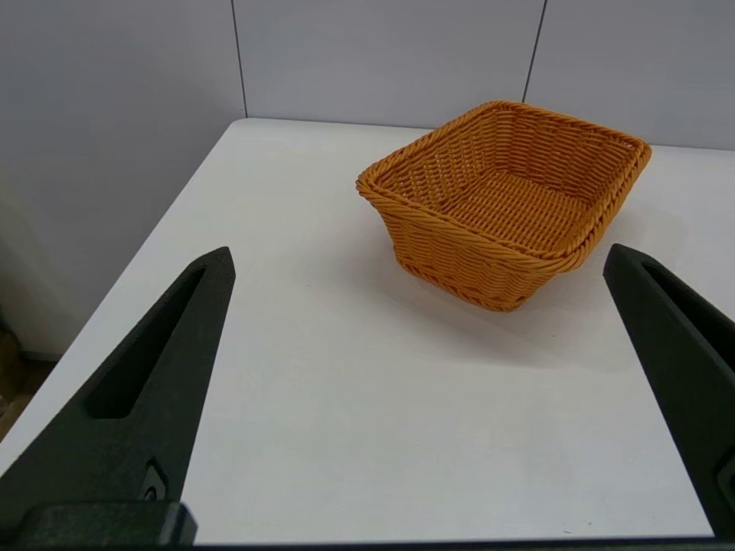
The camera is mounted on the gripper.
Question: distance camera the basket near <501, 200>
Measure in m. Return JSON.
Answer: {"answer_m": 0.561}

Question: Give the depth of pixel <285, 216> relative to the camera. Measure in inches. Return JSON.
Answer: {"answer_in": 20.4}

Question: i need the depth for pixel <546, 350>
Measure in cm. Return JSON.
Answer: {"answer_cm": 39.2}

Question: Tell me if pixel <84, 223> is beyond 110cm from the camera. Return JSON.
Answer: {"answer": false}

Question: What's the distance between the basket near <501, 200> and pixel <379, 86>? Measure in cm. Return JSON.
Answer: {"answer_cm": 24.4}

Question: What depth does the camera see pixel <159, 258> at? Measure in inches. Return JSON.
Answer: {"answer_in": 18.0}

